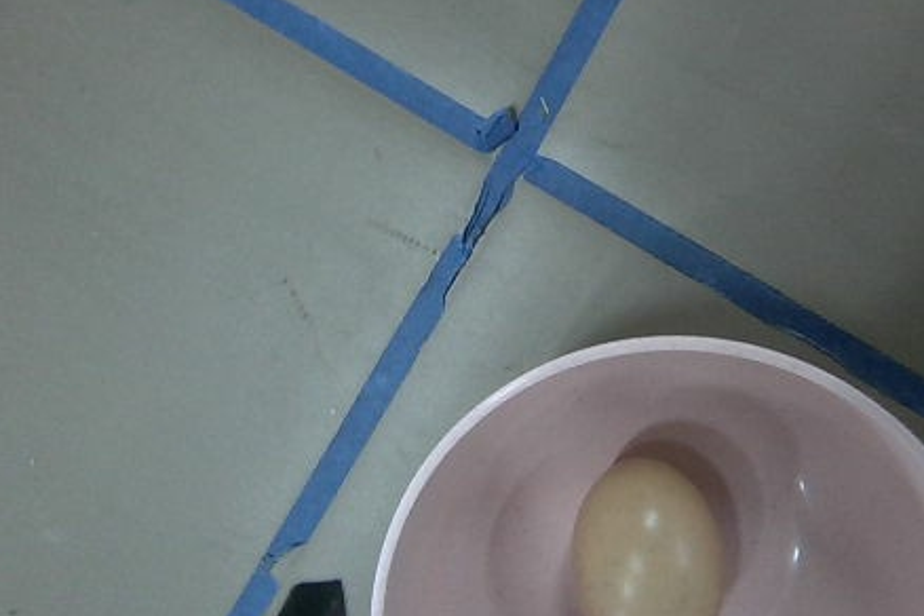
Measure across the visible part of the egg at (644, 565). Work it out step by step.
True size ≈ 3.9 cm
Opposite edges: (576, 565), (722, 565)
Size in the image = 722 − 576 = 146 px
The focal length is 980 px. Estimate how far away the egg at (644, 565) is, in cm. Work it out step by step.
Depth = focal length × true size / size in the image = 980 × 3.9 / 146 = 26.2 cm
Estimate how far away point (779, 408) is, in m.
0.261
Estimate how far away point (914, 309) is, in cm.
27.4
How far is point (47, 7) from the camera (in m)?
0.296
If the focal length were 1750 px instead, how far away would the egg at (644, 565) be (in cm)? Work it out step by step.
Depth = focal length × true size / size in the image = 1750 × 3.9 / 146 = 46.7 cm
